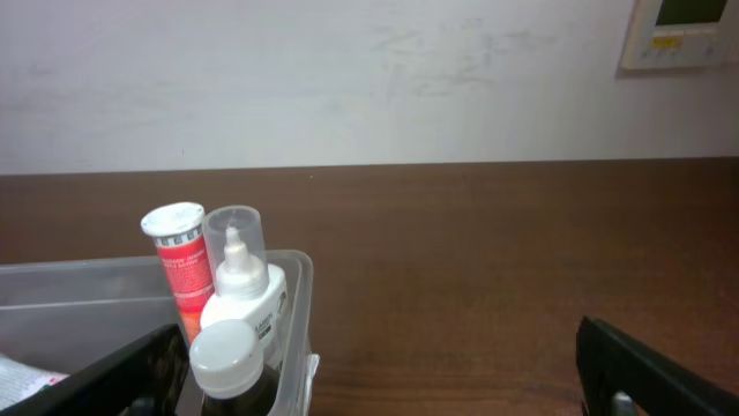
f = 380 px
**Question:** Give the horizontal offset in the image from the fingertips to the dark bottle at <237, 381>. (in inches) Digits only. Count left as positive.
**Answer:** +2.2

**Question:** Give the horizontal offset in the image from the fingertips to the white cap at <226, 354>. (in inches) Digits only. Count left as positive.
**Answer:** +2.4

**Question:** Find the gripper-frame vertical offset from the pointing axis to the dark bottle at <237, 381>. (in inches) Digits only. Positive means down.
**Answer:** +2.5

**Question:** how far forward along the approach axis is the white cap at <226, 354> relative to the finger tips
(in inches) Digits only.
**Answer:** 1.9

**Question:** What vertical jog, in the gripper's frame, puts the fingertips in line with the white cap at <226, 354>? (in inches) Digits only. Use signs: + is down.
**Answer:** +2.1

